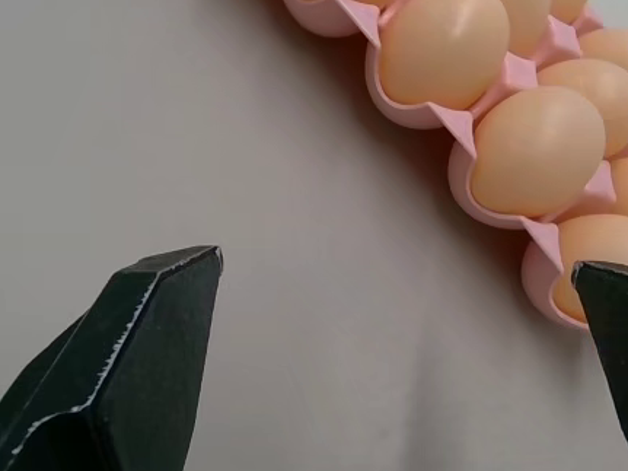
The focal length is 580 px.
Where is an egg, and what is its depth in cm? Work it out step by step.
Pixel: (539, 142)
Edge pixels: (532, 217), (544, 87)
Apparent size = √((544 − 532)² + (217 − 87)²) = 131 px
Actual size ≈ 4.2 cm
Distance from the camera = focal length × actual size / apparent size = 580 × 4.2 / 131 = 18.6 cm
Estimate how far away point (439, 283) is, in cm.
18.7
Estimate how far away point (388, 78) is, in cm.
18.1
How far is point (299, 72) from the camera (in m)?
0.199
